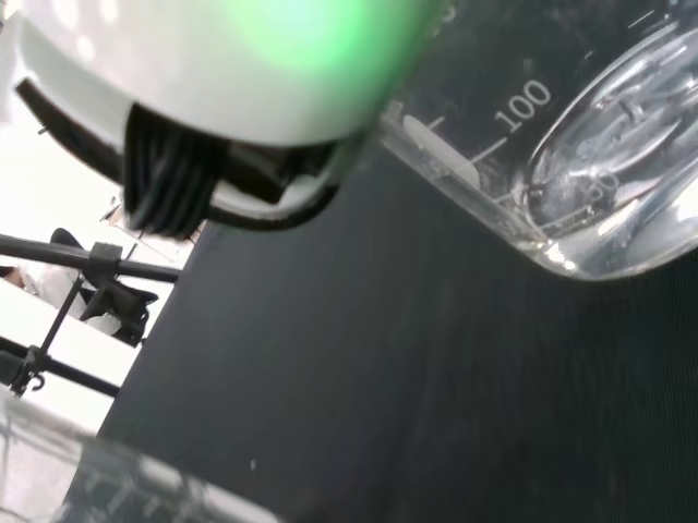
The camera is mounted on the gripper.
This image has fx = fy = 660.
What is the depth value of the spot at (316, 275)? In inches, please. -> It's 12.6 in away.
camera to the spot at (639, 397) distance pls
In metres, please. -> Looks like 0.125 m.
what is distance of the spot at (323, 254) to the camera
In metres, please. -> It's about 0.329 m away.
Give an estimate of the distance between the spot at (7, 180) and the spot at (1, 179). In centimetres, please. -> Estimated: 2.4 cm.
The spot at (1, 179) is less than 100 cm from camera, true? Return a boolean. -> false
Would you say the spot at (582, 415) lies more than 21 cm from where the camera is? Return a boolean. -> false
